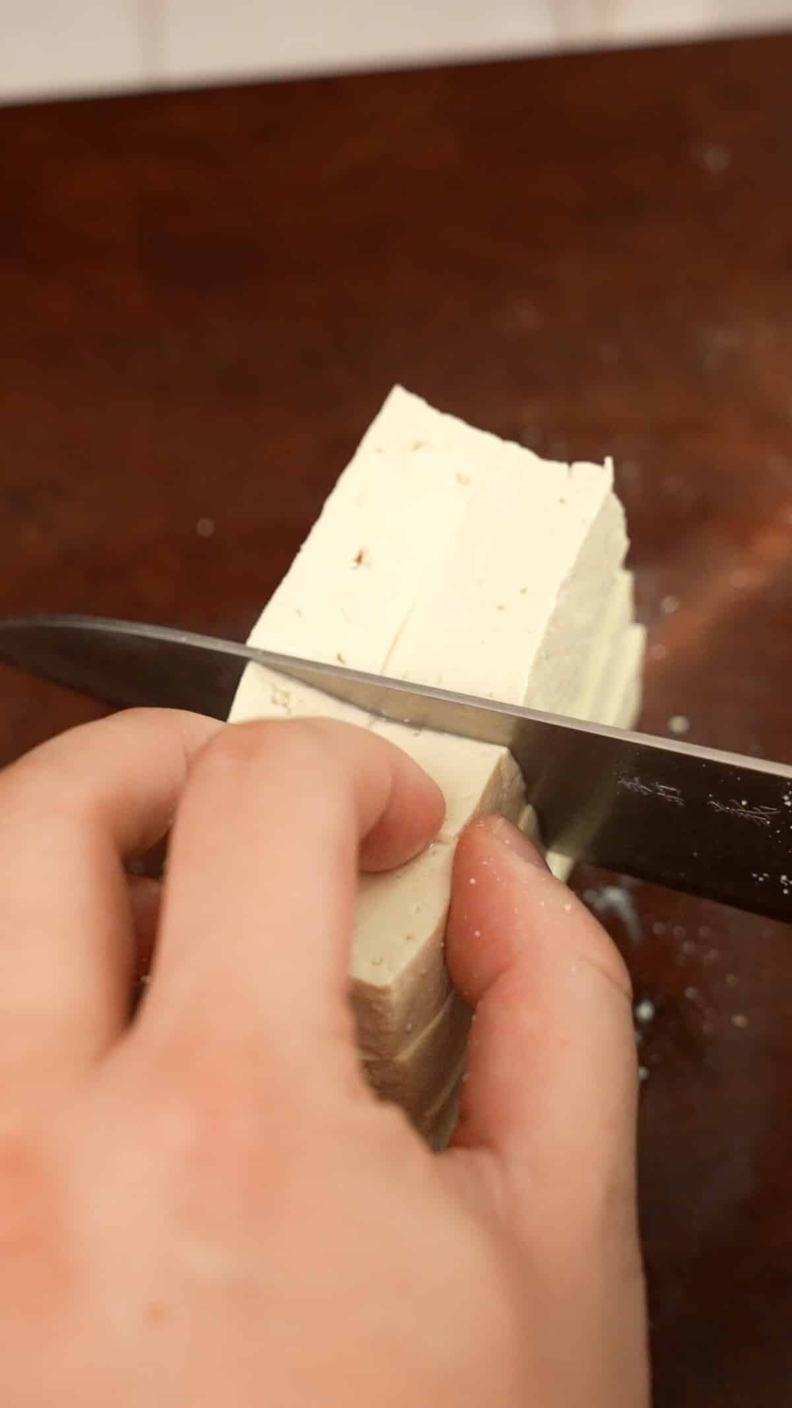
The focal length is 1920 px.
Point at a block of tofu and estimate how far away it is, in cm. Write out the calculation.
Position in the image: (467, 624)
Opposite edges: (416, 1125), (478, 432)
Span in the image = sqrt((478 - 416)^2 + (1125 - 432)^2) = 696 px
Physical span: about 11.0 cm
Depth = focal length * physical span / span in the image = 1920 * 11.0 / 696 = 30.3 cm
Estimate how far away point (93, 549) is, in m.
0.40
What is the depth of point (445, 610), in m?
0.30
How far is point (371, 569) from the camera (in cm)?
30.6
